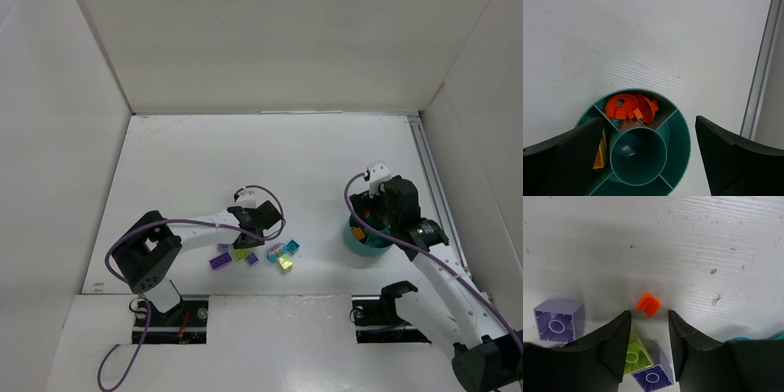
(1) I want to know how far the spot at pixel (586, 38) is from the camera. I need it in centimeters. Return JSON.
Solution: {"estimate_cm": 26.6}
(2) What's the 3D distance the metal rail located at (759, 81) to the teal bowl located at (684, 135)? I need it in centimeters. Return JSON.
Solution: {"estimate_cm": 29.0}
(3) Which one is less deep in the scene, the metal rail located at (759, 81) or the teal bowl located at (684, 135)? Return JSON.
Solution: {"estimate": "teal bowl"}
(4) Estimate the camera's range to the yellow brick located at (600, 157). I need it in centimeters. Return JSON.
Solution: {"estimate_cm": 19.0}
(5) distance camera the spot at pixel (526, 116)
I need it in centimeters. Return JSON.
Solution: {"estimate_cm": 24.0}
